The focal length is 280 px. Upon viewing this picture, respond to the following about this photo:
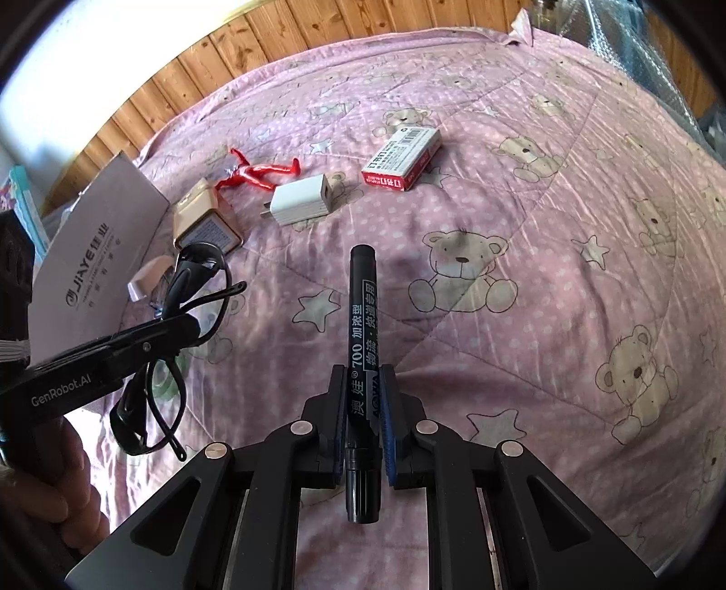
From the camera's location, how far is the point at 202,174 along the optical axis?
327mm

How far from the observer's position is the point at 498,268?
14.3cm

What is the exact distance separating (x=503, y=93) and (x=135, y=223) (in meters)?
0.48

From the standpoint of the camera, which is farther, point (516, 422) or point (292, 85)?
point (292, 85)

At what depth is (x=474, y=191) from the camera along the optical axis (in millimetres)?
173

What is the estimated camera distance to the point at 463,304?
0.460ft

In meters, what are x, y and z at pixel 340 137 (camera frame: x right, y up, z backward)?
(-0.020, 0.168, -0.253)

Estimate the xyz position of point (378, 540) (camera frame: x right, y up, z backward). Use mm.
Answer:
(9, -111, -95)

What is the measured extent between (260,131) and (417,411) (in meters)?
0.41

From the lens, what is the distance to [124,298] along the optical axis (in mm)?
245

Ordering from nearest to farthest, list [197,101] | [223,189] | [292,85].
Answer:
[223,189], [292,85], [197,101]

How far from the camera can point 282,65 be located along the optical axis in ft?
1.42

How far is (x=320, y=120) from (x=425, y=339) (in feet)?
0.97

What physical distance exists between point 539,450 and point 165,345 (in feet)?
0.65

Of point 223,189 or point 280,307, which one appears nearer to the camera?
point 280,307

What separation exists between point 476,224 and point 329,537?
0.640 ft

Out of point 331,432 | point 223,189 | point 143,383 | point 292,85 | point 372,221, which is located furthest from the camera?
point 292,85

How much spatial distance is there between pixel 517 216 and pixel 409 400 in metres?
0.14

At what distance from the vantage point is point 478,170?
18.2 centimetres

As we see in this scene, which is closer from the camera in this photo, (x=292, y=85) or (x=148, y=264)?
(x=148, y=264)

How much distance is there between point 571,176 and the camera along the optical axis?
0.15 metres

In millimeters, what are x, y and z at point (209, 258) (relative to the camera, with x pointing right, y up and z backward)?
(-95, 27, -158)

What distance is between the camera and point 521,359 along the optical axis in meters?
0.12
